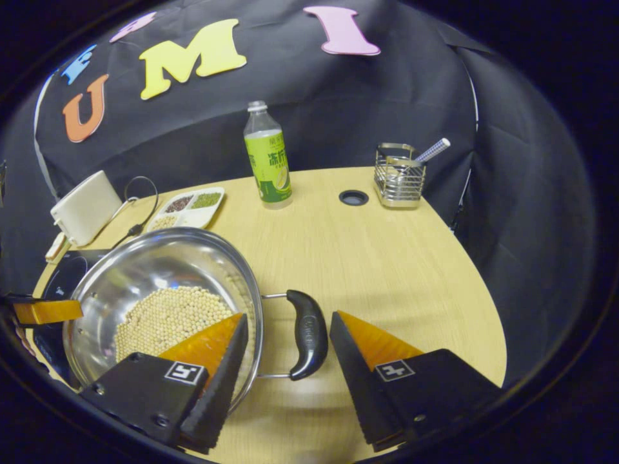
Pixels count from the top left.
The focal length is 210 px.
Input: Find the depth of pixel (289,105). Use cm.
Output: approximately 48.2 cm
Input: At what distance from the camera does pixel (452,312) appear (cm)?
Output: approximately 18.1 cm
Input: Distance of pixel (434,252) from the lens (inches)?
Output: approximately 10.1 in
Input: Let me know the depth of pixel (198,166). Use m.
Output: approximately 0.569 m
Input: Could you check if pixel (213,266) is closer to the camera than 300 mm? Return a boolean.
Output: true
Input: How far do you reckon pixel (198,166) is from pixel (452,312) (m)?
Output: approximately 0.738 m
